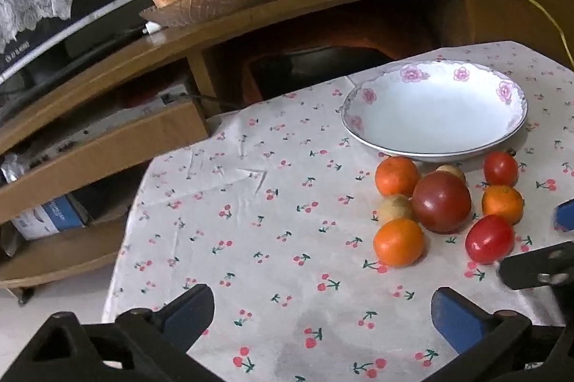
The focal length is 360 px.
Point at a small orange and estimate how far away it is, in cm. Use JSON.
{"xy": [400, 240], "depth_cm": 22.5}
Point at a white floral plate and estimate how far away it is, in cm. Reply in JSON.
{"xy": [429, 111], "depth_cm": 35.7}
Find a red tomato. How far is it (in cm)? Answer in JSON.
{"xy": [490, 238], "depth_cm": 20.9}
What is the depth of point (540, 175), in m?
0.260
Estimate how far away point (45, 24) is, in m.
0.463
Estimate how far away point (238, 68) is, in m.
0.491
